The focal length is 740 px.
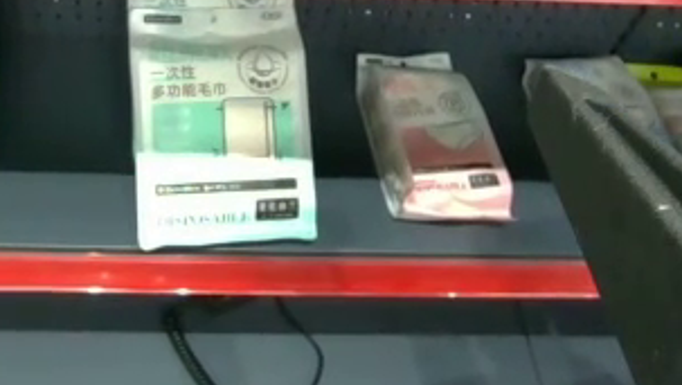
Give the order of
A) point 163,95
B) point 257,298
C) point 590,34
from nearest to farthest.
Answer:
point 163,95 < point 590,34 < point 257,298

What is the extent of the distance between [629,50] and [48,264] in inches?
28.84

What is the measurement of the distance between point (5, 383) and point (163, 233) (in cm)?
48.3

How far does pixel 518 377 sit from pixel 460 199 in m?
0.491

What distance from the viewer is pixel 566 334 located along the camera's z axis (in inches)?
48.07

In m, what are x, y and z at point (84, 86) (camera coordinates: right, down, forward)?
(-0.286, -0.117, 0.777)

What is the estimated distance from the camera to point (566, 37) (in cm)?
92.8

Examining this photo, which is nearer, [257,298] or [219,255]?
[219,255]

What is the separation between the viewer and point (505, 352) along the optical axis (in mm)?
1185

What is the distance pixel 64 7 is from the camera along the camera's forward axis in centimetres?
76.4

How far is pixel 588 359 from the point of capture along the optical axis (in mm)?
1212

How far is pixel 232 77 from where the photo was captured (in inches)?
27.95

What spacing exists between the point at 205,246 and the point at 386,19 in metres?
0.342

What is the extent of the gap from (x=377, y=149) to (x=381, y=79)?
0.082 meters

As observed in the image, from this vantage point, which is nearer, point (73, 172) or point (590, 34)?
point (73, 172)

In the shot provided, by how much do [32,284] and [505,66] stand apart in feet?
1.976

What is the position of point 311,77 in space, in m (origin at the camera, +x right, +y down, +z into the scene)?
(-0.036, -0.132, 0.849)

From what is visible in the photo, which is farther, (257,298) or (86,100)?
(257,298)

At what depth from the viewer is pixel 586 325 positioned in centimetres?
123.4

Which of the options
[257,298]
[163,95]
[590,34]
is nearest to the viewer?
[163,95]

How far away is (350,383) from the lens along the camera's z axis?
111.0cm

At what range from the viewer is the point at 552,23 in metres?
0.907

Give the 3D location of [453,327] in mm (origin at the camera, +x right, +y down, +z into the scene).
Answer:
(160, 201, 1181)
